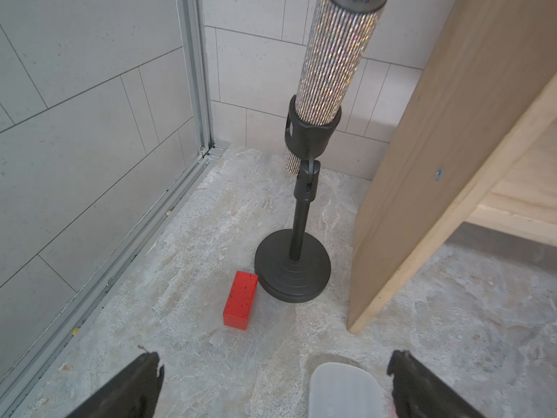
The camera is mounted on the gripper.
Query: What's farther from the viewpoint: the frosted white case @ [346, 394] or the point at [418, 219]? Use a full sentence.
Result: Ranking the frosted white case @ [346, 394] and the point at [418, 219] by depth, the farther comes out as the frosted white case @ [346, 394].
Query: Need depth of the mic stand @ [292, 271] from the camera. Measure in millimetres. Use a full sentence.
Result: The mic stand @ [292, 271] lies at roughly 329 mm from the camera.
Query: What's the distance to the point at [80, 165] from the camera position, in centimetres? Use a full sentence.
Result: The point at [80, 165] is at a depth of 30.5 cm.
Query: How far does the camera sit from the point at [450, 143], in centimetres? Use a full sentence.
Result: From where the picture was taken, the point at [450, 143] is about 17.4 cm away.
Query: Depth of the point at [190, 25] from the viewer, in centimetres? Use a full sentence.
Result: The point at [190, 25] lies at roughly 42.5 cm from the camera.
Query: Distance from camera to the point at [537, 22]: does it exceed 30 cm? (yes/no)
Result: No
